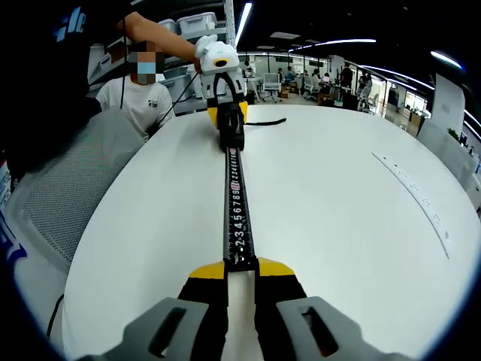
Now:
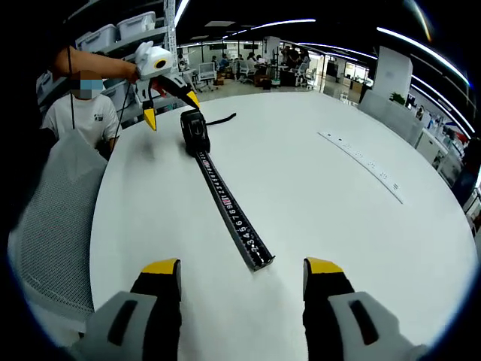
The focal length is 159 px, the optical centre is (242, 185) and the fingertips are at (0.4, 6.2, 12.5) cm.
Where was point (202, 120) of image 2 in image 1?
[238, 113]
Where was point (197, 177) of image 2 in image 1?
[219, 171]
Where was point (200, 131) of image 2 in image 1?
[233, 124]
